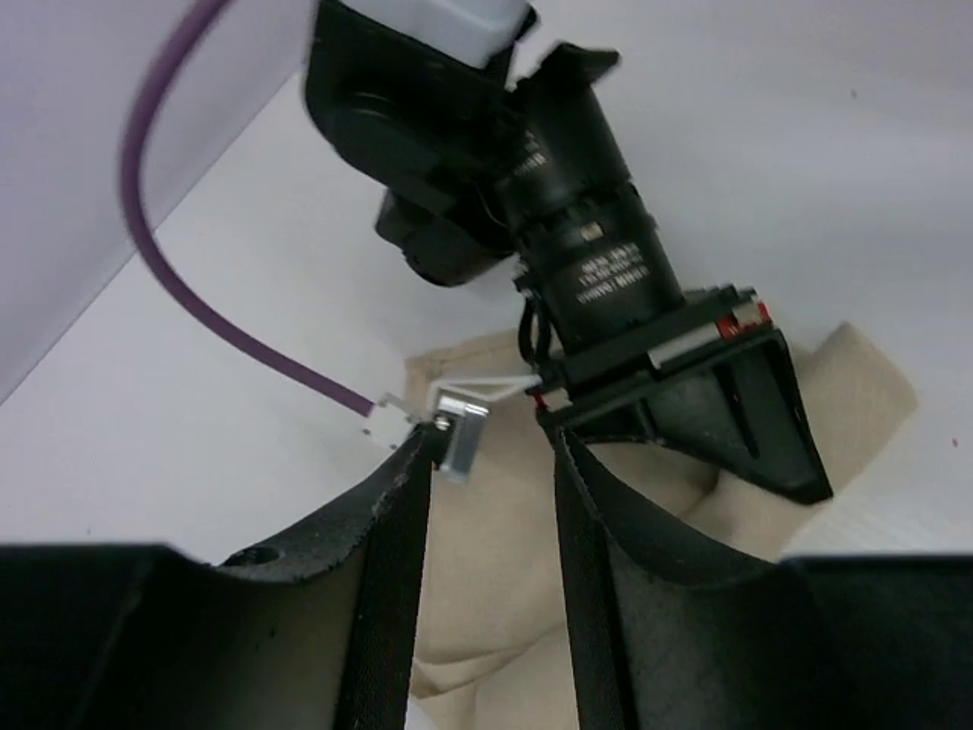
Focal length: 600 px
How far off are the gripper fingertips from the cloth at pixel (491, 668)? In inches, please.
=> 7.5 in.
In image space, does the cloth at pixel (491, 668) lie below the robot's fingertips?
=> Yes.
